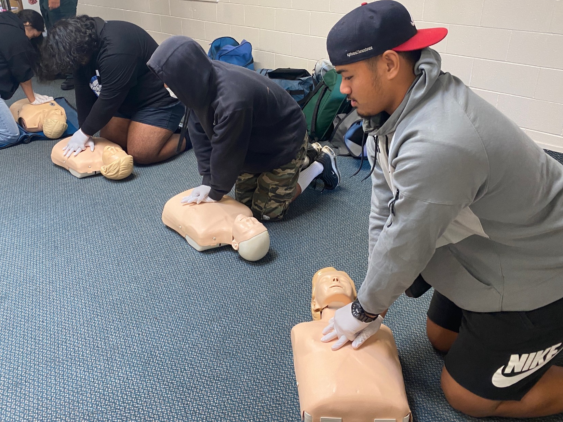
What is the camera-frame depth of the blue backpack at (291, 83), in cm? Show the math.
Opposite edges: (257, 69), (301, 102)
Real span parallel to the image plane: about 37.8 cm
Apparent span = sqrt((301 - 257)^2 + (102 - 69)^2) = 55 px
Focal length: about 460 px
Distance from the camera = focal length * real span / apparent span = 460 * 37.8 / 55 = 316.1 cm
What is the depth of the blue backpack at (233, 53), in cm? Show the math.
Opposite edges: (208, 51), (253, 63)
Real span parallel to the image plane: about 35.1 cm
Apparent span = sqrt((253 - 208)^2 + (63 - 51)^2) = 47 px
Distance from the camera = focal length * real span / apparent span = 460 * 35.1 / 47 = 343.5 cm
